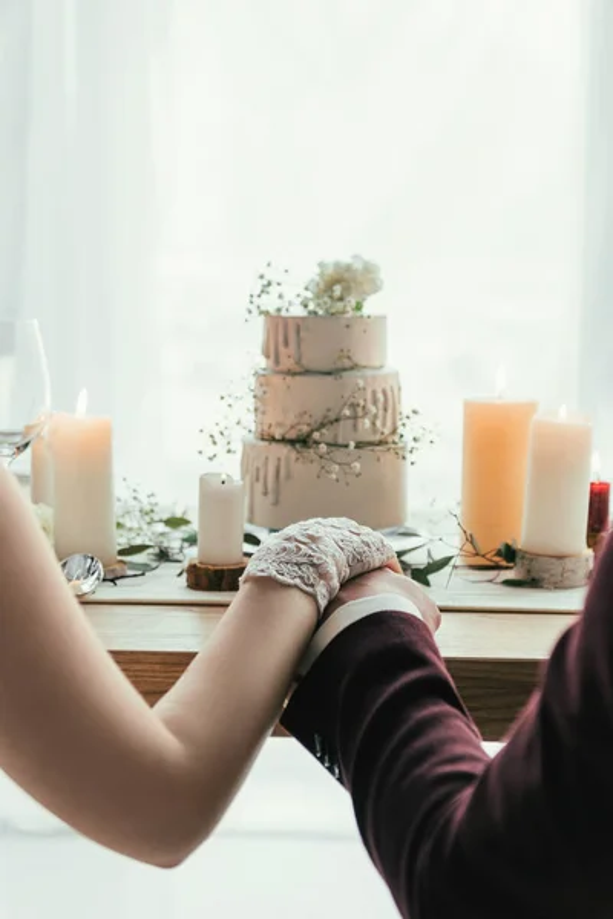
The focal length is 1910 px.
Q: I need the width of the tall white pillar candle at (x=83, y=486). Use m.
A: 0.073 m wide.
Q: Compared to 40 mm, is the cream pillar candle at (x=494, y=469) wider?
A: yep
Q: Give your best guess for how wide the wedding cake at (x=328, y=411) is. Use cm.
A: Around 19.1 cm, I'd say.
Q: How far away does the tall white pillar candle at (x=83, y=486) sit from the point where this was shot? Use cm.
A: It's 238.3 cm away.
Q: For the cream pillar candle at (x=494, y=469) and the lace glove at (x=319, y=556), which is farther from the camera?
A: I think the cream pillar candle.
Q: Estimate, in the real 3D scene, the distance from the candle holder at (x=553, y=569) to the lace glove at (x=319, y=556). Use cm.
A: It's about 64.7 cm.
